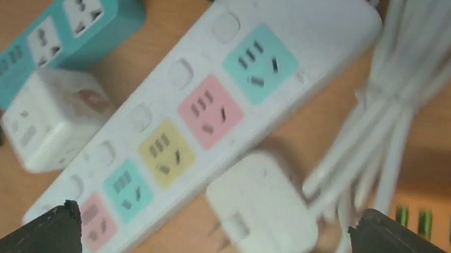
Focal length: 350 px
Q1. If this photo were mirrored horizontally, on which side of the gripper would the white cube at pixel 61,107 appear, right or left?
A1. right

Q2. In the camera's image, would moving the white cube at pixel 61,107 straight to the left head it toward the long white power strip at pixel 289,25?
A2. no

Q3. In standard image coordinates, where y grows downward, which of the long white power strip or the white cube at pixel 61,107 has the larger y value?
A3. the white cube

